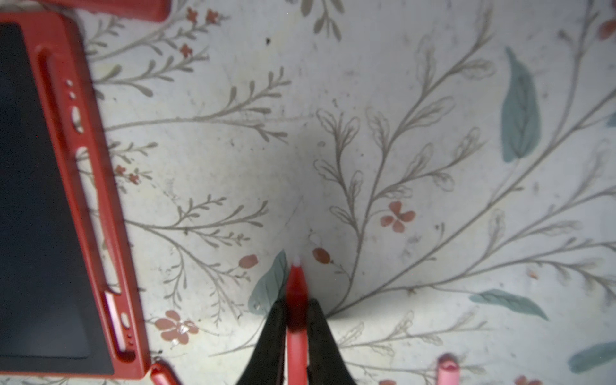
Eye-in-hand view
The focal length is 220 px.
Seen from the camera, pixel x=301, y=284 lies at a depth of nine centimetres.
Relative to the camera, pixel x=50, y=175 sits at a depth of eight centimetres.
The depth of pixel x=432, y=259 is nine centimetres.
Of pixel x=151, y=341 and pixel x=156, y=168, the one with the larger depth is pixel x=151, y=341.
